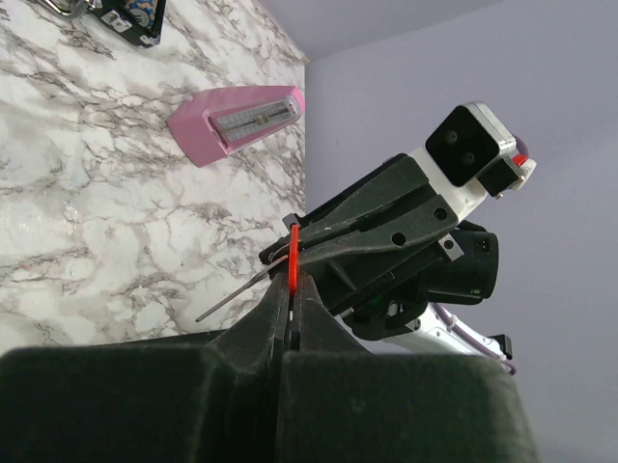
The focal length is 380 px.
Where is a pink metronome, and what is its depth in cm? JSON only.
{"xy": [226, 120], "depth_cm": 57.1}
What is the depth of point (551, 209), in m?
0.774
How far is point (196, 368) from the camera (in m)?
0.036
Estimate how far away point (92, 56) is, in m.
0.476
